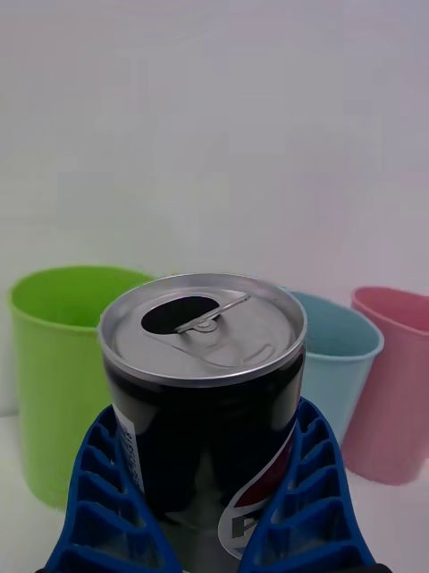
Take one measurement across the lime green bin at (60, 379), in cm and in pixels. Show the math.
Physical size ≈ 22.2 cm
Opposite edges: (22, 455), (87, 266)
Size in the image = √((87 - 22)² + (455 - 266)²) = 200 px
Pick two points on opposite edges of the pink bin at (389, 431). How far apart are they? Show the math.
Physical size ≈ 26.5 cm
Opposite edges: (386, 288), (386, 483)
Size in the image = 483 - 288 = 195 px
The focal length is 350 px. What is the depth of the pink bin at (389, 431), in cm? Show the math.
Distance from the camera = focal length × physical size / size in the image = 350 × 26.5 / 195 = 47.6 cm
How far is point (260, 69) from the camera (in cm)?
43.4
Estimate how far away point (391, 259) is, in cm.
63.3
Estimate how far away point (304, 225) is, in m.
0.539
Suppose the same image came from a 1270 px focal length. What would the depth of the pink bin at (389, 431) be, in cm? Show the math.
Distance from the camera = focal length × physical size / size in the image = 1270 × 26.5 / 195 = 172.6 cm
